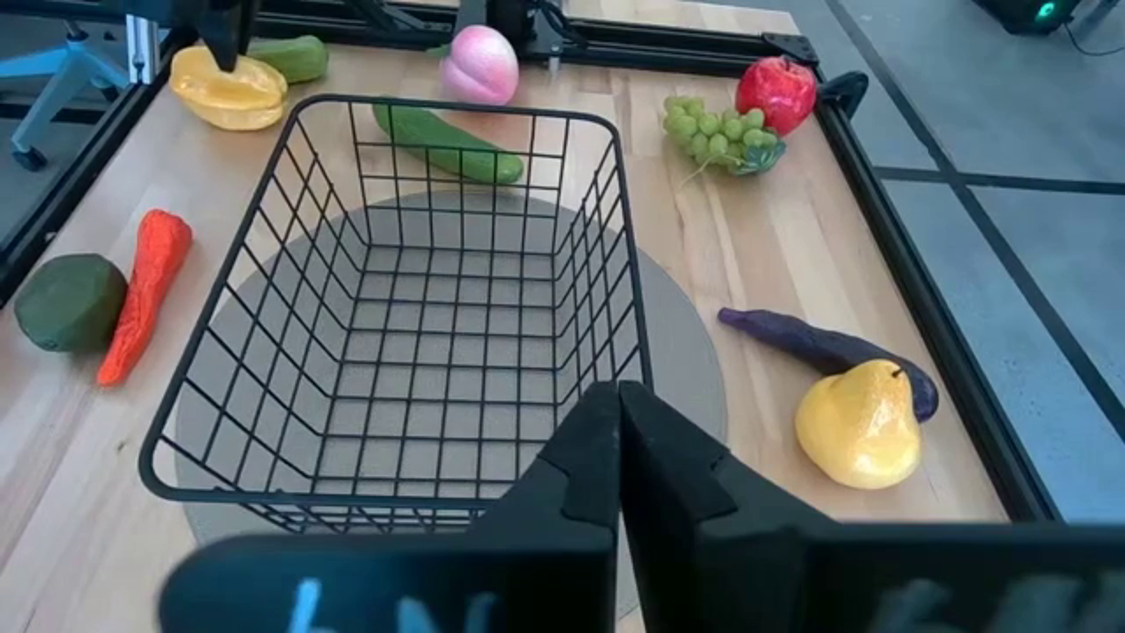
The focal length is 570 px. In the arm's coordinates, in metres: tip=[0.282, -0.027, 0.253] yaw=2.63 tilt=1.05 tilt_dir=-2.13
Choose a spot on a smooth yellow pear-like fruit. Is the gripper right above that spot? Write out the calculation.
Smooth yellow pear-like fruit: at (856, 422)
Spot straight below the gripper: below the image
Error right in the image ≈ 0.195 m
Error up in the image ≈ 0.118 m
Image right, in the arm's axes = (cos(yaw), sin(yaw)) = (cos(2.63), sin(2.63)) = (-0.872, 0.490)
Image up, in the arm's axes = (-sin(yaw), cos(yaw)) = (-0.490, -0.872)
Move = error right × image right + error up × image up = 0.195 × (-0.872, 0.490) + 0.118 × (-0.490, -0.872) = (-0.228, -0.007) m
Goal = tip + move = (0.282, -0.027) + (-0.228, -0.007) = (0.054, -0.034) m
Length of the move = √((-0.228)² + (-0.007)²) = 0.228 m
Lined up (within 0.02 m)? 0.228 ≥ 0.02, so no
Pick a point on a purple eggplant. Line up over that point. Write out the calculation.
Purple eggplant: at (834, 350)
Spot straight below the gripper: below the image
Error right in the image ≈ 0.218 m
Error up in the image ≈ 0.194 m
Image right, in the arm's axes = (cos(yaw), sin(yaw)) = (cos(2.63), sin(2.63)) = (-0.872, 0.490)
Image up, in the arm's axes = (-sin(yaw), cos(yaw)) = (-0.490, -0.872)
Move = error right × image right + error up × image up = 0.218 × (-0.872, 0.490) + 0.194 × (-0.490, -0.872) = (-0.285, -0.062) m
Goal = tip + move = (0.282, -0.027) + (-0.285, -0.062) = (-0.003, -0.089) m
Length of the move = √((-0.285)² + (-0.062)²) = 0.292 m
Lined up before moving (within 0.02 m)? 0.292 ≥ 0.02, so no
